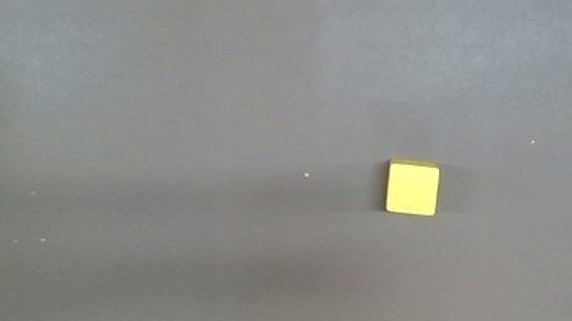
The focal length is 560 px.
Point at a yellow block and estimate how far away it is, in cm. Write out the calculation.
Location: (412, 188)
Opposite edges: (410, 215), (414, 163)
Span in the image = √((414 - 410)² + (215 - 163)²) = 52 px
Physical span ≈ 5.2 cm
Distance from the camera = focal length × physical span / span in the image = 560 × 5.2 / 52 = 56.0 cm
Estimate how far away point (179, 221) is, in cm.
63.0
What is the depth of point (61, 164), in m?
0.623
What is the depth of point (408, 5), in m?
0.578
